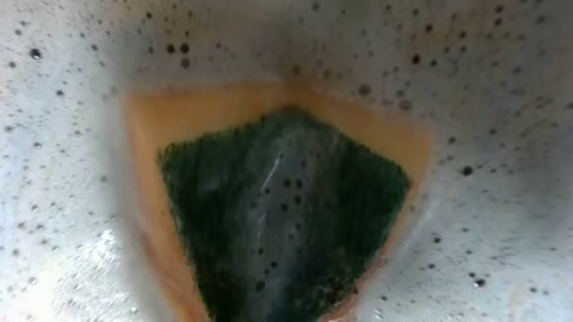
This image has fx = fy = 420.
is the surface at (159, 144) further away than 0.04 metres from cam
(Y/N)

Y.

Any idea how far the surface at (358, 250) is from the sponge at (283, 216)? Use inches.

0.8 inches.

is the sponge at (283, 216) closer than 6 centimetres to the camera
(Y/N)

N.

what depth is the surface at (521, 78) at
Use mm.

85 millimetres.

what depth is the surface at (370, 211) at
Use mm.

91 millimetres.

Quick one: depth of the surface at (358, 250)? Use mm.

93 millimetres.

